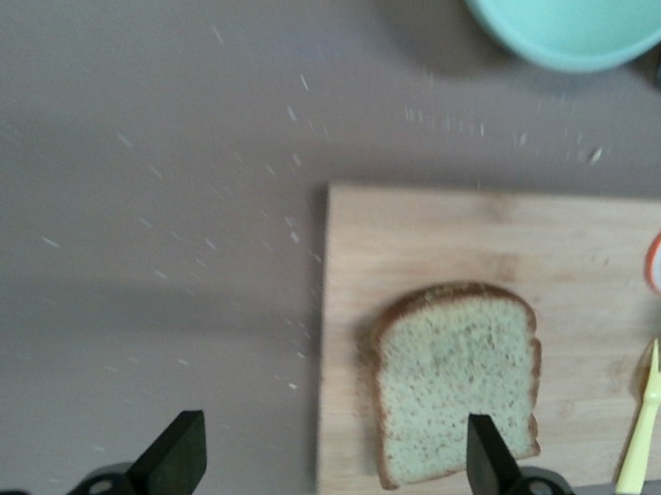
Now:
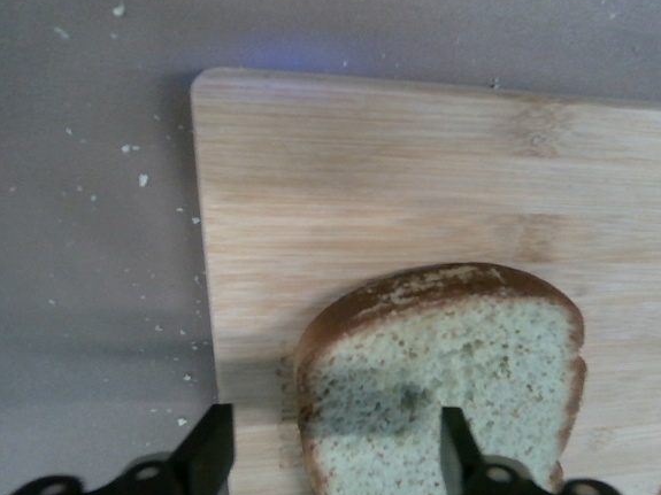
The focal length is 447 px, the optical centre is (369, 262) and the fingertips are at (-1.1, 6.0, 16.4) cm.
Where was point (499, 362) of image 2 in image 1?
[487, 338]
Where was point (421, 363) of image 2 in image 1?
[442, 338]
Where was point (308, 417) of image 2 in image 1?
[377, 370]
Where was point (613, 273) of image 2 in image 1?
[554, 290]
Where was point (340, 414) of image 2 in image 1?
[396, 368]
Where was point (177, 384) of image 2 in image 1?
[294, 358]
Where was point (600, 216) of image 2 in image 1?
[541, 255]
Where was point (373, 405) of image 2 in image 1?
[415, 363]
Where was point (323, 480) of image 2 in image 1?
[383, 416]
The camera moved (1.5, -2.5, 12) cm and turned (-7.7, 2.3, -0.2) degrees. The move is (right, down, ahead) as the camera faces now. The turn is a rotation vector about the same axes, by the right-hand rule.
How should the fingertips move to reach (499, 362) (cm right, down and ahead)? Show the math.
Match in image 1: (487, 338)
Lens distortion: small
Without the rotation = (487, 338) rotated by (7.7, -2.3, 0.2) degrees = (466, 277)
Disparity in y = 277 - 362 = -85 px
Pixels from centre = 277 - 262 = 15 px
Depth = (focal length * move down - pixels from centre * move ahead) / disparity = (447 * (-2.5) - 15 * 12) / (-85) = (-1117.5 - 180) / (-85) = -1297.5 / (-85) = 15.3 cm
Right of the camera = (x - centre x) * depth / focal length = (499 - 369) * 15.3 / 447 = 4.4 cm
Down from the camera = (y - centre y) * depth / focal length = (362 - 262) * 15.3 / 447 = 3.4 cm
From the fingertips = (right, down, depth) - fingertips = (4.4, 3.4, 15.3) - (-1.1, 6.0, 16.4) = (5.5, -2.6, -1.1) cm
If I closed now, would that point be between the fingertips? no
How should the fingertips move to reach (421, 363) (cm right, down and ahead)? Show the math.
Match in image 1: (442, 338)
Lens distortion: small
Without the rotation = (442, 338) rotated by (7.7, -2.3, 0.2) degrees = (423, 277)
Disparity in y = 277 - 363 = -86 px
Pixels from centre = 277 - 262 = 15 px
Depth = (focal length * move down - pixels from centre * move ahead) / disparity = (447 * (-2.5) - 15 * 12) / (-86) = (-1117.5 - 180) / (-86) = -1297.5 / (-86) = 15.1 cm
Right of the camera = (x - centre x) * depth / focal length = (421 - 369) * 15.1 / 447 = 1.8 cm
Down from the camera = (y - centre y) * depth / focal length = (363 - 262) * 15.1 / 447 = 3.4 cm
From the fingertips = (right, down, depth) - fingertips = (1.8, 3.4, 15.1) - (-1.1, 6.0, 16.4) = (2.9, -2.6, -1.3) cm
If I closed now, would that point be between the fingertips? no
